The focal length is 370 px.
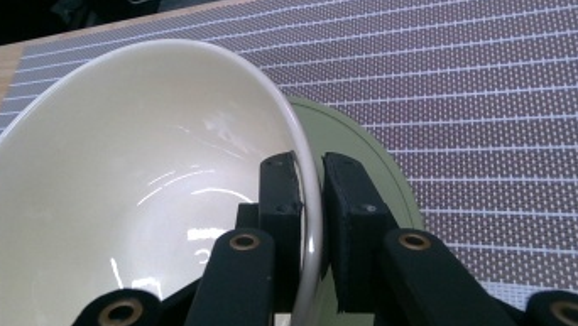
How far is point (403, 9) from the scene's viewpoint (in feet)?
0.605

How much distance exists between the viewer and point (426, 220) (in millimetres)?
145

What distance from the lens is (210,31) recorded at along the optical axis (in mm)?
226

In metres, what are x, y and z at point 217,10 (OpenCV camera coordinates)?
(-0.046, -0.096, 0.230)

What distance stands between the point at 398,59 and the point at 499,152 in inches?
2.44

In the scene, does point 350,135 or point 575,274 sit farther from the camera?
point 350,135

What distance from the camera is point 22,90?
273 mm

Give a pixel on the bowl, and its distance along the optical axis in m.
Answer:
(114, 213), 0.162 m

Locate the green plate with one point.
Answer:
(360,152)

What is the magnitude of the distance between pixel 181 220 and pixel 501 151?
135 millimetres

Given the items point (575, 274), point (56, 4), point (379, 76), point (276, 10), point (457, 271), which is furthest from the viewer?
point (56, 4)

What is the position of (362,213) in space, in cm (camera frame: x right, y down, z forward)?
(1.4, 1.0, 7.2)

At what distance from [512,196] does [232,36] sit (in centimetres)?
16.7

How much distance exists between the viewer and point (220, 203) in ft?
0.527

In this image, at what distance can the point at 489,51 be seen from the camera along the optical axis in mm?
161

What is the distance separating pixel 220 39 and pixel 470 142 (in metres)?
0.150

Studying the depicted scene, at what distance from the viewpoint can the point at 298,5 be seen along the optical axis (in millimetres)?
209

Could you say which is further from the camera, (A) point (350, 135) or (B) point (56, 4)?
(B) point (56, 4)

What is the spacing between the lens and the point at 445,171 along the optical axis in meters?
0.149
